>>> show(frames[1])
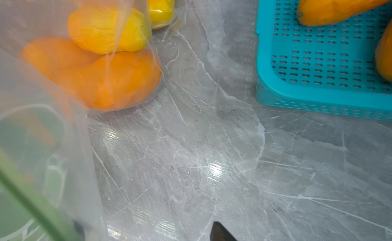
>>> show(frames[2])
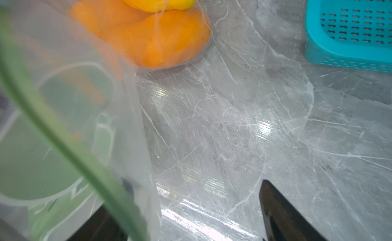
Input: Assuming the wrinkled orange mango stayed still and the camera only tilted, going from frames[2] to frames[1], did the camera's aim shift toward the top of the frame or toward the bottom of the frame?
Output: Toward the top of the frame.
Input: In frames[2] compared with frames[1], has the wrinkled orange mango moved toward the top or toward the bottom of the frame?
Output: Toward the top.
